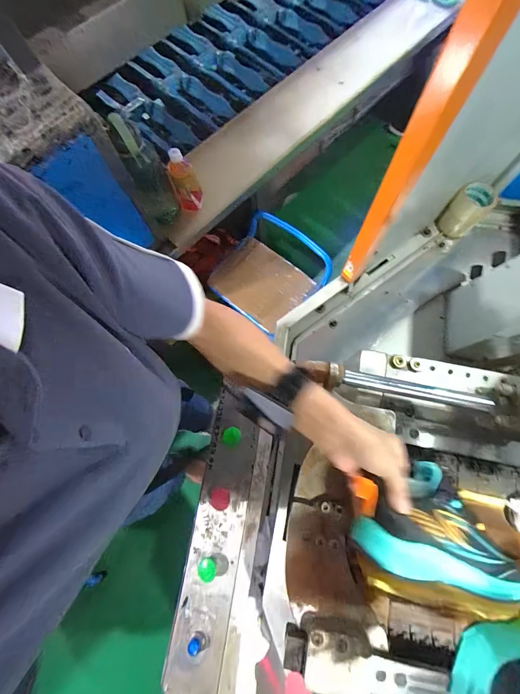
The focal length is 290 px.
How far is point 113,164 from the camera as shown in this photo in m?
0.621

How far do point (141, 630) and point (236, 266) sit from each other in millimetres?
1512

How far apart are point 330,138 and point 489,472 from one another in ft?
4.962

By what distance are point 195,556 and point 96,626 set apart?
110.4 cm

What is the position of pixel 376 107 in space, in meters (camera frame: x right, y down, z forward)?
(0.628, -1.293, 1.484)

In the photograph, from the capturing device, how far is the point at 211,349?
39.3 cm

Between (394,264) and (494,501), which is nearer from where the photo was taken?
(494,501)

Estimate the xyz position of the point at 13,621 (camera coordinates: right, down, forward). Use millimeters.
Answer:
(-144, 161, 190)

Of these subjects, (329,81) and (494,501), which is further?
(329,81)

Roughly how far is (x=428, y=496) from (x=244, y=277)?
0.930m

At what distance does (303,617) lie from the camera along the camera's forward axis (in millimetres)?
403

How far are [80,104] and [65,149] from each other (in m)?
0.083

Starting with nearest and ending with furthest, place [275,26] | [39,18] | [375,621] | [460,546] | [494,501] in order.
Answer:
[460,546] → [375,621] → [494,501] → [39,18] → [275,26]

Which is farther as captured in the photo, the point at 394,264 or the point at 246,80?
the point at 246,80

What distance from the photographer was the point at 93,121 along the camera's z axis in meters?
0.542

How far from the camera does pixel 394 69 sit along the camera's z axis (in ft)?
4.150

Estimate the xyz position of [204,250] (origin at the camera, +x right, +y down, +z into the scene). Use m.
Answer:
(-0.269, -0.485, 1.448)

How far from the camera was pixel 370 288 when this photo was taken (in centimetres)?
78.7

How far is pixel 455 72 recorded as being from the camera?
0.281 meters

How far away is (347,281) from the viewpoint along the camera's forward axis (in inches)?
27.74

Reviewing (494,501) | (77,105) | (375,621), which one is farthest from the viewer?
(77,105)

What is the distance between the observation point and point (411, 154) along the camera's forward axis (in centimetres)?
38.8

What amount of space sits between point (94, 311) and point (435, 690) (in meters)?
0.572
